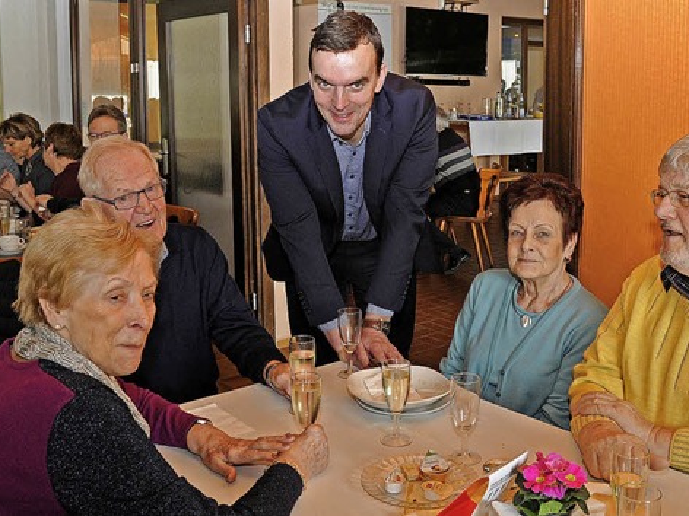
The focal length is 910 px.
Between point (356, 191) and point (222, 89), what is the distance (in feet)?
9.41

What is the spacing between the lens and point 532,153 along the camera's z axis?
42.4ft

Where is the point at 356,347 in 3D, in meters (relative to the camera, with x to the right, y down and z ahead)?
(0.03, 0.23, 2.29)

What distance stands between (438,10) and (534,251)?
9.72 metres

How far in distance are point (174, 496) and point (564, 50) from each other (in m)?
2.34

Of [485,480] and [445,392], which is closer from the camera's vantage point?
[485,480]

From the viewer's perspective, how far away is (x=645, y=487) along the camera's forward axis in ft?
4.44

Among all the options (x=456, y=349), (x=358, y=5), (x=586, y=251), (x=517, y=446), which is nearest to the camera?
(x=517, y=446)

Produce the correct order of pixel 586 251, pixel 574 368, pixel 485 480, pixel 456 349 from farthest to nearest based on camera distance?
pixel 586 251 → pixel 456 349 → pixel 574 368 → pixel 485 480

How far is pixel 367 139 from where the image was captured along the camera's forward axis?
9.32 feet

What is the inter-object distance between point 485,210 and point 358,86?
5.41m

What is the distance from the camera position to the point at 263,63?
203 inches

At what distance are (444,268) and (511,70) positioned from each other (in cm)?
1076

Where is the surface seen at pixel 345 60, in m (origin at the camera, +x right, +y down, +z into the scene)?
(0.00, -0.52, 2.37)

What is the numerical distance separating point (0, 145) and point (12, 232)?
8.95ft

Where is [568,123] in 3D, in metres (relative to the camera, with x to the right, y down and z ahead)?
(0.79, -0.48, 3.19)

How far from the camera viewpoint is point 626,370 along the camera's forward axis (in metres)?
2.05

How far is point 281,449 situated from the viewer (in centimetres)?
176

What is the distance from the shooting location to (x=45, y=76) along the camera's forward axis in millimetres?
8666

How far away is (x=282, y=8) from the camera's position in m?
5.17

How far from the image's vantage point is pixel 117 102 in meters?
8.20

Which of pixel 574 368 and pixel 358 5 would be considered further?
pixel 358 5

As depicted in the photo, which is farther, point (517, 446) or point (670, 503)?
point (517, 446)
